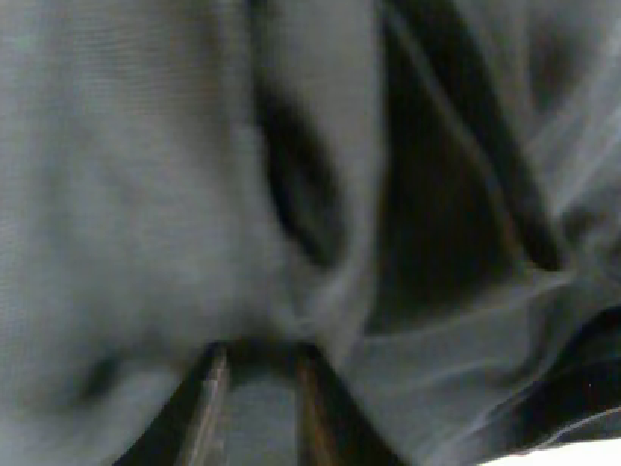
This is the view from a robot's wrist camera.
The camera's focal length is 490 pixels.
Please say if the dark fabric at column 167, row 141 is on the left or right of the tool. Left.
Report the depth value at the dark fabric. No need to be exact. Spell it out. Three inches.
